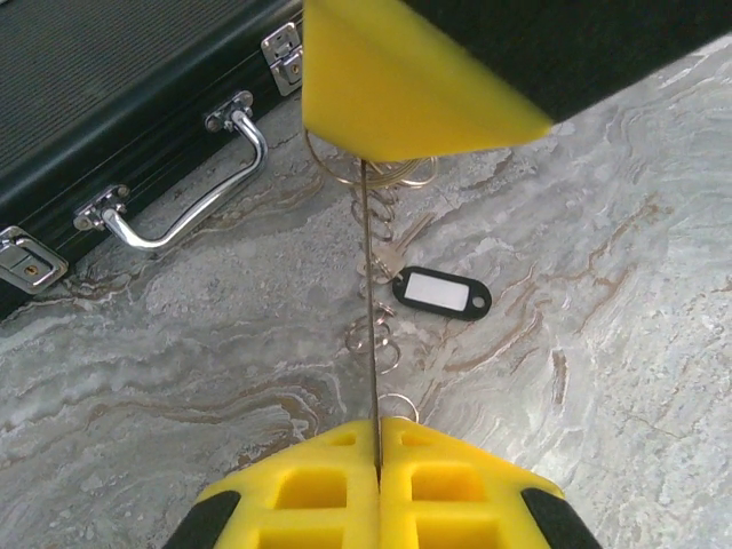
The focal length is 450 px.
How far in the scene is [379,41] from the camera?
0.161 ft

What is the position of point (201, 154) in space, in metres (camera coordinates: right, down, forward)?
(-0.110, -0.078, 0.290)

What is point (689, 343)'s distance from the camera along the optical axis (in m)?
0.193

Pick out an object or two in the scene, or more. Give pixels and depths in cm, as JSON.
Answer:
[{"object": "metal handle", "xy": [208, 205], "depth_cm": 27.0}, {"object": "white label", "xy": [440, 292], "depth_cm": 22.4}]

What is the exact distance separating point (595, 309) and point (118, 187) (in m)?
0.263

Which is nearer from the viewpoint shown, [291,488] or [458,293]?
[291,488]

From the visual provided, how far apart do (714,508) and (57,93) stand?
374 mm

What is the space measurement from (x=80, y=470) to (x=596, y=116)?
33.4 centimetres

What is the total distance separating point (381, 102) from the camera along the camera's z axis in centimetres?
6.1

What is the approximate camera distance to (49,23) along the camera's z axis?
29.6 cm

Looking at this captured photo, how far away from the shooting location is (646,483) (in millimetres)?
172

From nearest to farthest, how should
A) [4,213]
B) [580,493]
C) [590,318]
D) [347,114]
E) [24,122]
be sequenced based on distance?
[347,114], [580,493], [590,318], [4,213], [24,122]

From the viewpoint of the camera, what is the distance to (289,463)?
7.2 centimetres

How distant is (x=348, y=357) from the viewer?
0.713 feet

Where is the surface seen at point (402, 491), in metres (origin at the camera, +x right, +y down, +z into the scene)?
(0.004, 0.031, 0.064)

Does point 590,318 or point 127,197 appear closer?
point 590,318

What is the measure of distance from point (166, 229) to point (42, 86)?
0.353 ft

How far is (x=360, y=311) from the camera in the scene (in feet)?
0.747
